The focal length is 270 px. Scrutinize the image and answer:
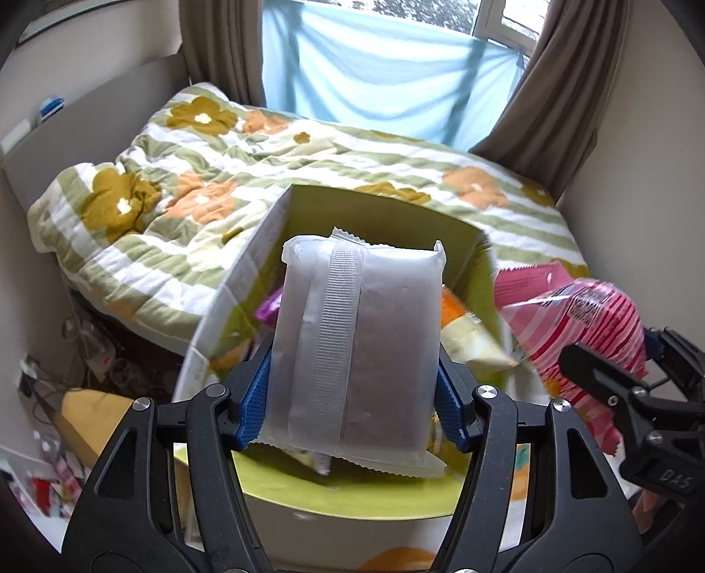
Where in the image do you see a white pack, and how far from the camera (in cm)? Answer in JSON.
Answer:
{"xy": [357, 348], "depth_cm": 9.5}

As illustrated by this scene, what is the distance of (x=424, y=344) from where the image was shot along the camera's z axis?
9.3 cm

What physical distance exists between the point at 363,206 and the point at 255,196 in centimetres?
66.8

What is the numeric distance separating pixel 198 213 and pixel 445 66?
4.820 ft

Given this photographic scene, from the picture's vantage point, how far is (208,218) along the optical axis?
0.811m

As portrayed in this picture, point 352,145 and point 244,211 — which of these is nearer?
point 244,211

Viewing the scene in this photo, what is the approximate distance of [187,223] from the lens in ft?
2.537

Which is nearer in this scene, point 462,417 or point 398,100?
point 462,417

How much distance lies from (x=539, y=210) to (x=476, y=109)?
0.704m

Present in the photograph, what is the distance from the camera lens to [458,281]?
0.412 m

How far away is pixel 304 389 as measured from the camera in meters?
0.095

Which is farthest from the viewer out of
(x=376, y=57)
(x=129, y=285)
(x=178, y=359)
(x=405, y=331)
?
(x=376, y=57)

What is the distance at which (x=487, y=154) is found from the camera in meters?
1.389

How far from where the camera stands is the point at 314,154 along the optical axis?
111.7 cm

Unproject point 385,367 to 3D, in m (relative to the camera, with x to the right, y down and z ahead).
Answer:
(0.013, 0.034, 0.092)

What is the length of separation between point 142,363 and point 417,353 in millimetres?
1374

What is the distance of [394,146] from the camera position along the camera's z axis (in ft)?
4.043

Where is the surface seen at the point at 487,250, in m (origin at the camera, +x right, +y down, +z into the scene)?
(0.191, -0.032, 0.345)

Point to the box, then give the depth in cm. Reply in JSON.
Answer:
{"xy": [246, 282], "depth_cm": 29.9}
